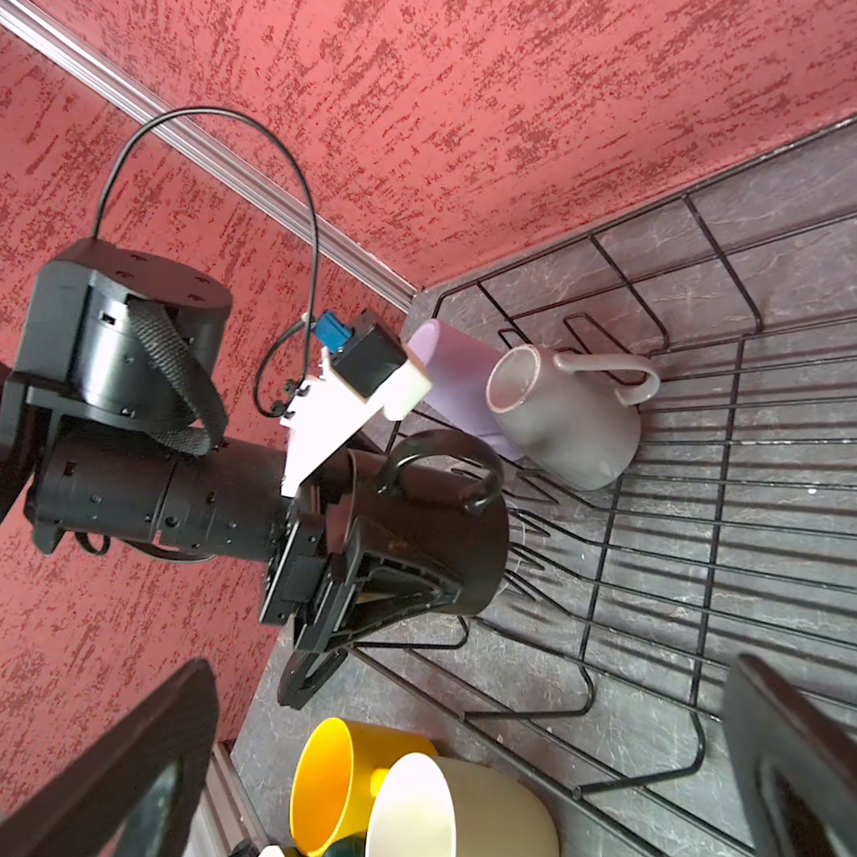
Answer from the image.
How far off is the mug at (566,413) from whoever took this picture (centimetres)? 36.1
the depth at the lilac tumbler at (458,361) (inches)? 17.0
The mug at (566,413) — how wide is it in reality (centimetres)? 8.3
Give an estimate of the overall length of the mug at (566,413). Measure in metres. 0.121
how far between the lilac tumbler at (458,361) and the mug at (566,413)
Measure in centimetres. 11.0
